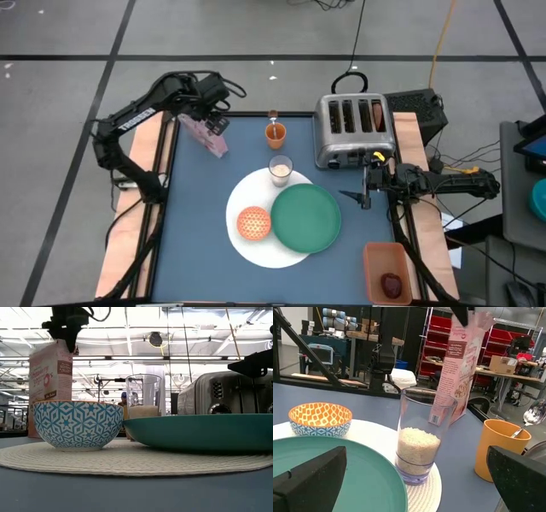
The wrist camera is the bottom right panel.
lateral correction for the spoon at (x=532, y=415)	right
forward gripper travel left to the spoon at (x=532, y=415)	24 cm
